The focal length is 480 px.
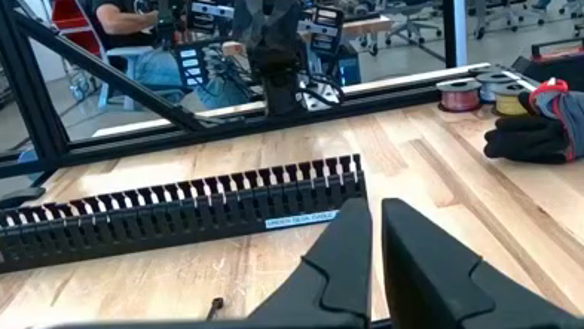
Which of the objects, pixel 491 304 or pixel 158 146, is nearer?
pixel 491 304

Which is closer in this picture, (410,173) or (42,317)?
(42,317)

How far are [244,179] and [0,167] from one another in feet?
1.507

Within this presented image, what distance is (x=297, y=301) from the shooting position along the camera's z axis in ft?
0.210

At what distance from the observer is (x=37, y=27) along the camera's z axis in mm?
697

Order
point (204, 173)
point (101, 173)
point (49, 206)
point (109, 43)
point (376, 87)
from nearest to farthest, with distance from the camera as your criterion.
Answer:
point (49, 206), point (204, 173), point (101, 173), point (376, 87), point (109, 43)

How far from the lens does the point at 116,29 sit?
2.658 meters

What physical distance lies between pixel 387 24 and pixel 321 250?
2258 mm

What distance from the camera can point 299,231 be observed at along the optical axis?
0.468m

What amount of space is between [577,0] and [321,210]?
510.5 centimetres

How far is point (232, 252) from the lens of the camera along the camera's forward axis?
0.457m

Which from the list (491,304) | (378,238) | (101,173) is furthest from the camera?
(101,173)

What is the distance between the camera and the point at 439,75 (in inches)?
33.16

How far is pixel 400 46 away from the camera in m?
4.870

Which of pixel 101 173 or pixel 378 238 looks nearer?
pixel 378 238

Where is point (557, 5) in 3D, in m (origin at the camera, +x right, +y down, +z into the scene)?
(2.727, -1.628, 4.654)

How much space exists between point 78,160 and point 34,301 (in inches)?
14.37

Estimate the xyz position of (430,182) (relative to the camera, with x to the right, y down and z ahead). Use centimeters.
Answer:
(14.8, 1.9, 50.5)

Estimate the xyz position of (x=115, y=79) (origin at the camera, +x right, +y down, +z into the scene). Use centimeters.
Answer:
(-25.6, -12.5, 72.9)

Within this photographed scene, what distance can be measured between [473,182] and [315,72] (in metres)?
0.336

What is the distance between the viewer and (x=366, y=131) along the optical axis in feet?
2.244

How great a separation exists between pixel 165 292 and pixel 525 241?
0.300 m

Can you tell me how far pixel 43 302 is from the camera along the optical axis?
0.440 metres
